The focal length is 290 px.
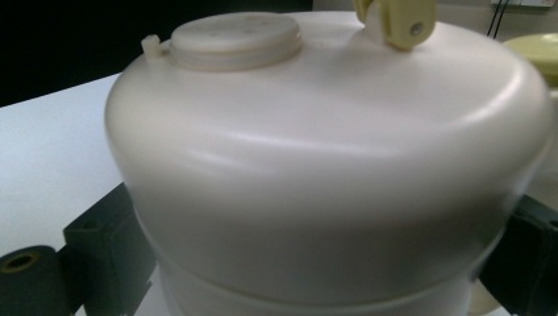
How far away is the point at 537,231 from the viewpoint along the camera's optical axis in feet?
0.197

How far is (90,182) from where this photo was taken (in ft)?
0.685

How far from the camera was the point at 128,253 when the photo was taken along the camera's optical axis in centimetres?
6.4

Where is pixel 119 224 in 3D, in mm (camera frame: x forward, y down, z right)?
(61, 14, -34)

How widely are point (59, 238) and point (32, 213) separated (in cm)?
3.8

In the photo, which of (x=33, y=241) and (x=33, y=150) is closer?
(x=33, y=241)

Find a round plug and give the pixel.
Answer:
(233, 34)

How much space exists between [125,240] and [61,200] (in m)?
0.175

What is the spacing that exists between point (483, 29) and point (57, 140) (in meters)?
1.314

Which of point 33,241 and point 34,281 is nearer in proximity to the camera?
point 34,281

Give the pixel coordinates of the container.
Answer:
[316, 163]

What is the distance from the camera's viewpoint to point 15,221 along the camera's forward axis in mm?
180

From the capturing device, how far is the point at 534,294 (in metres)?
0.062

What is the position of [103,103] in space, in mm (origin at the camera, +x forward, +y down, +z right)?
(321, -61, -198)

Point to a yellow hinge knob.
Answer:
(396, 20)

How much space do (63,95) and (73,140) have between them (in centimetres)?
13.1

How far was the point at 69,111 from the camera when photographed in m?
0.308

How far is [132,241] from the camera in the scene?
6.6 centimetres

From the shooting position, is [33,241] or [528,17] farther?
[528,17]

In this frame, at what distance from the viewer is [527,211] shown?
0.063 metres
